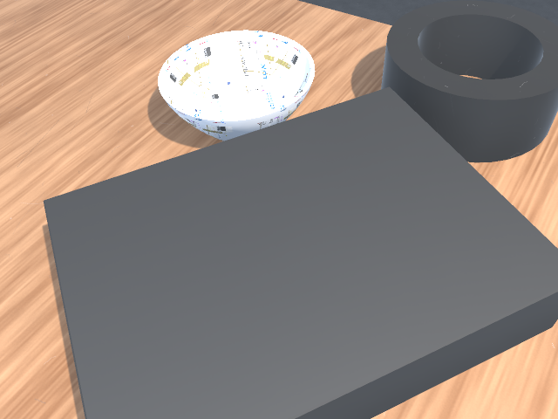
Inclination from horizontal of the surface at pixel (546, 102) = 90 deg
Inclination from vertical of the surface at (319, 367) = 90 deg
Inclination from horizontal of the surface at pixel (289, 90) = 54 deg
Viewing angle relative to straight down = 42 deg
